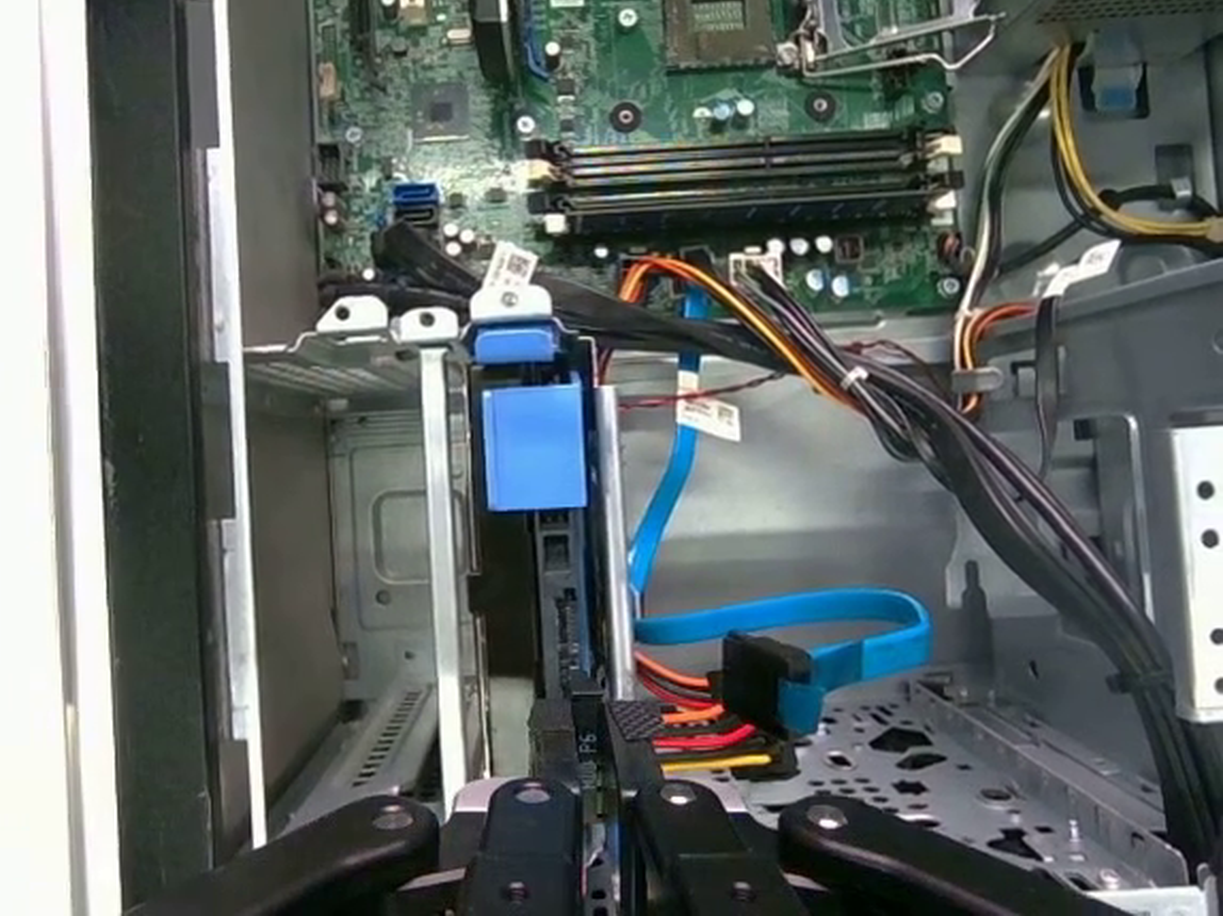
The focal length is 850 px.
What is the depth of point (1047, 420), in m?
0.253
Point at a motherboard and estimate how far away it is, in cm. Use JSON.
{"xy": [586, 79], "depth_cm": 32.8}
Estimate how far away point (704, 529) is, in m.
0.339
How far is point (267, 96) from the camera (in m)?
0.268
